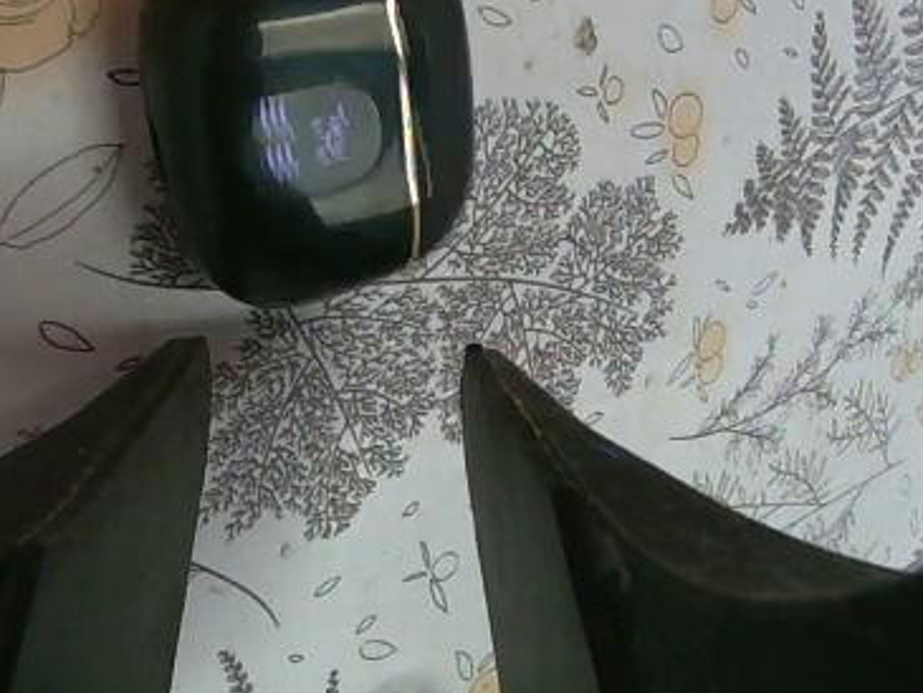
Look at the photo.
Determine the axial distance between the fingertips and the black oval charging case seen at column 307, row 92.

10 mm

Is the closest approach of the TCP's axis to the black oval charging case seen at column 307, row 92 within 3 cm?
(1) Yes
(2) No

(2) No

